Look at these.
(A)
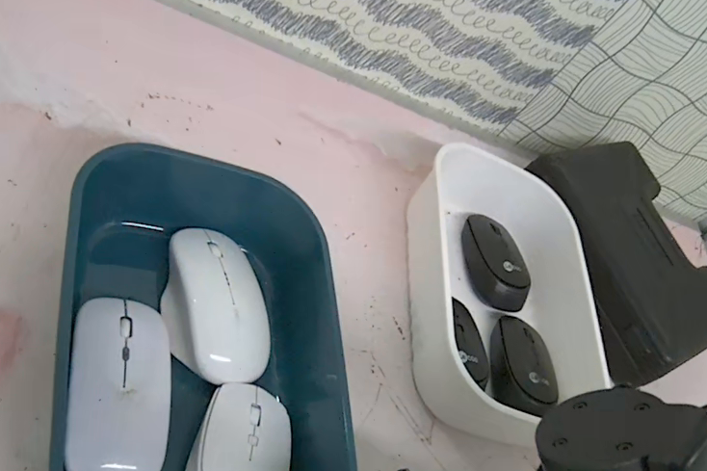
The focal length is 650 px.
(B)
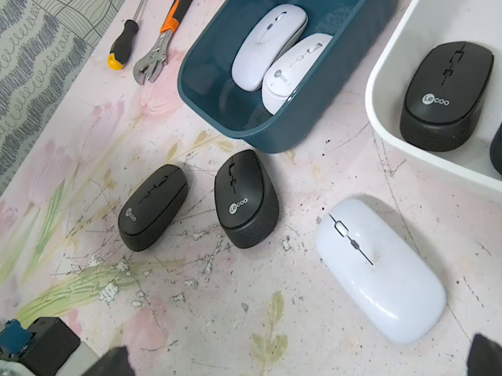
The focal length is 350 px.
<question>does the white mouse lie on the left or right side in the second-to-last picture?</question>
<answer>left</answer>
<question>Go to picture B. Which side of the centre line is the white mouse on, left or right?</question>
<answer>right</answer>
